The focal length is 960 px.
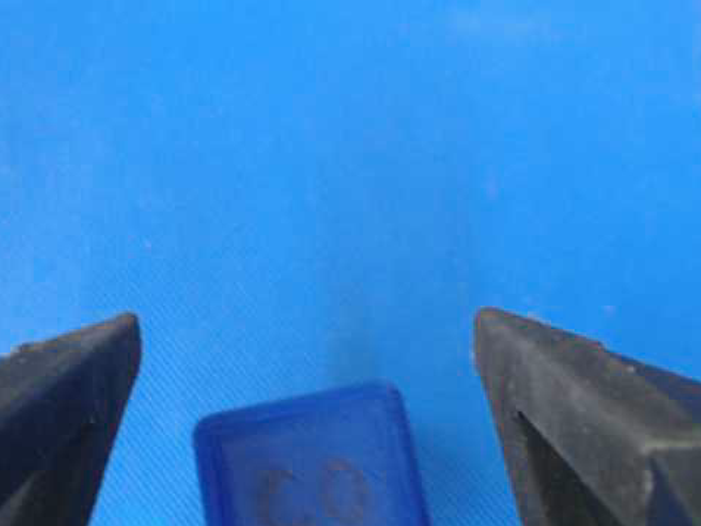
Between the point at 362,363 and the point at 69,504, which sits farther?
the point at 362,363

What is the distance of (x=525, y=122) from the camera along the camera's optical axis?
0.244m

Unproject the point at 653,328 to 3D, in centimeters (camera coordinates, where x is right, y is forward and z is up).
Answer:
(7.2, 22.9, -1.6)

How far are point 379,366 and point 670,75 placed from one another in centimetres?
10.6

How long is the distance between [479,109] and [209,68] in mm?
70

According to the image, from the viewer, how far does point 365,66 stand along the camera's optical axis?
24.8 centimetres

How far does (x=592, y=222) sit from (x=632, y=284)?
1.8 cm

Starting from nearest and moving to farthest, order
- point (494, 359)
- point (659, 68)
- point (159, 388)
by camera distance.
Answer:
point (494, 359) < point (159, 388) < point (659, 68)

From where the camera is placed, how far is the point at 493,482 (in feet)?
0.714

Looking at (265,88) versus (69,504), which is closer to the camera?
(69,504)

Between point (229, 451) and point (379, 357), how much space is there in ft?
0.210

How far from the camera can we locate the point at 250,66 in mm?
247

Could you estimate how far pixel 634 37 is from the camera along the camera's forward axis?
25.1cm

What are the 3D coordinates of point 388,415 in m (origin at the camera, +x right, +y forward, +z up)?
(0.007, 0.173, -0.028)

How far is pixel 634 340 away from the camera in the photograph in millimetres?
228

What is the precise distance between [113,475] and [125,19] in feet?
0.386

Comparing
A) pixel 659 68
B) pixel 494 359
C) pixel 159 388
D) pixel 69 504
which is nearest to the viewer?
pixel 69 504

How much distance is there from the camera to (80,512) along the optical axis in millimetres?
128

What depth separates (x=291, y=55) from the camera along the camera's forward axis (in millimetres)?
248

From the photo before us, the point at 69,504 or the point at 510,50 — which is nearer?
the point at 69,504

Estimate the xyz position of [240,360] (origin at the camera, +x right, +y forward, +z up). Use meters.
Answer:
(-0.026, 0.224, -0.023)

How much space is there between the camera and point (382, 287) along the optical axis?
0.231m
